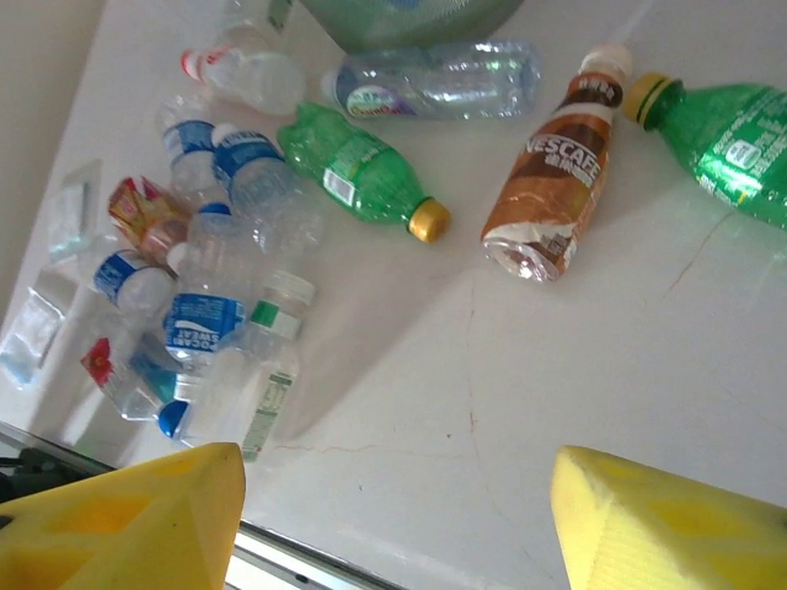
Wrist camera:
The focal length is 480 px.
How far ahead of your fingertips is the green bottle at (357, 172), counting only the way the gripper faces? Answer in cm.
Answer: 28.9 cm
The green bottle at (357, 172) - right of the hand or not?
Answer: No
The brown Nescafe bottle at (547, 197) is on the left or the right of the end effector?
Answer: Right
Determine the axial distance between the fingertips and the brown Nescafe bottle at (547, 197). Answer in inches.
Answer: 8.3 in
